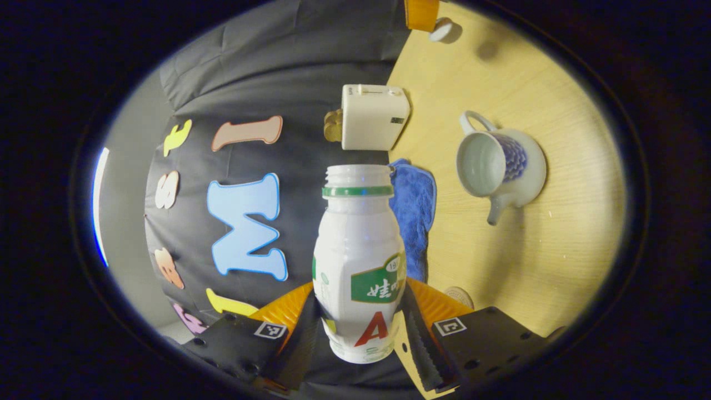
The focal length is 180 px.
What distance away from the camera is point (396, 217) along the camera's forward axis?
1.536 ft

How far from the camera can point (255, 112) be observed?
1.980 ft

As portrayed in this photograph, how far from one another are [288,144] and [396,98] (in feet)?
1.349

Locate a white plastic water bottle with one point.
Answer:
(359, 261)

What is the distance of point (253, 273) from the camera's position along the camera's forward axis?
488 millimetres

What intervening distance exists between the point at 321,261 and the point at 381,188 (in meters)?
0.056

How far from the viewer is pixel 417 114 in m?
0.360

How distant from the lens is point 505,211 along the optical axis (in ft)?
0.500

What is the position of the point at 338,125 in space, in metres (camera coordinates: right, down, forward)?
(-0.051, -0.252, 0.461)

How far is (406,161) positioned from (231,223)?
60.6cm

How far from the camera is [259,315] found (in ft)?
0.239

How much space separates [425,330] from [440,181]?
0.298m

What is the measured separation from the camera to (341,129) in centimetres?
47.6

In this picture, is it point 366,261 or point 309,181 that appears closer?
point 366,261

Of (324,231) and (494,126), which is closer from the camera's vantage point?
(324,231)

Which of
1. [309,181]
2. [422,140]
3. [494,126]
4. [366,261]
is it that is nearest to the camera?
[366,261]

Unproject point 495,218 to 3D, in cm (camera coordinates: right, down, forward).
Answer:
(11.6, 1.4, 11.4)

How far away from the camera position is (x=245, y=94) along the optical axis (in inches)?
21.85
